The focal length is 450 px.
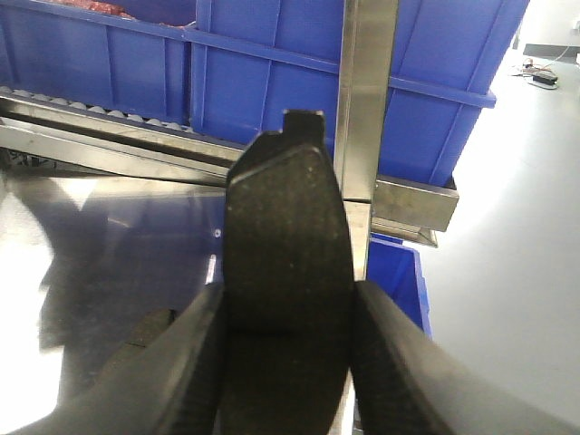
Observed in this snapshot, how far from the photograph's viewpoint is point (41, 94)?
84.0cm

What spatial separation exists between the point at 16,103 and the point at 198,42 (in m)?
0.334

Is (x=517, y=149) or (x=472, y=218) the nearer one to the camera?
(x=472, y=218)

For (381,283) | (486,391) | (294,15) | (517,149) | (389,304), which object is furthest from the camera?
(517,149)

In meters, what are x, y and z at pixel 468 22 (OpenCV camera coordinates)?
(0.244, -0.249, 0.618)

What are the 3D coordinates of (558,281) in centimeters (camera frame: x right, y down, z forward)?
(110.7, 31.8, 186.1)

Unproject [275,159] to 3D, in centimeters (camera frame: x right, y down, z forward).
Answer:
(-0.4, -1.1, 10.8)

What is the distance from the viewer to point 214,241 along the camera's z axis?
58.4 cm

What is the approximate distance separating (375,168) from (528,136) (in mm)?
2920

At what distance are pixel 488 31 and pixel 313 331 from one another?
2.082 ft

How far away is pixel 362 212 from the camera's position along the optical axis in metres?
0.648

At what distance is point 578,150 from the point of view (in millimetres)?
2911

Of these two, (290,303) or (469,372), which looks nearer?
(469,372)

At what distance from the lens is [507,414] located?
0.065 metres

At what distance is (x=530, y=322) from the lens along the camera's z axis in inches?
65.56

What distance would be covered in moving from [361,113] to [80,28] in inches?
19.58

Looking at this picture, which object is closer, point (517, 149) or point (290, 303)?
point (290, 303)

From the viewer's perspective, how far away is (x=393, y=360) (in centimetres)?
8.3

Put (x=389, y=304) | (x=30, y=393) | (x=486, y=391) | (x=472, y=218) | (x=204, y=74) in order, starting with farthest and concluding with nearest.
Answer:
(x=472, y=218) → (x=204, y=74) → (x=30, y=393) → (x=389, y=304) → (x=486, y=391)

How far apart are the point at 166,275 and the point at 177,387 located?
0.468m

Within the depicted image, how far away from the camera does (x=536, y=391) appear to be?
4.651 feet

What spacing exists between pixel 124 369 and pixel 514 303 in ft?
6.333

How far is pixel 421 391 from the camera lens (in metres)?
0.071
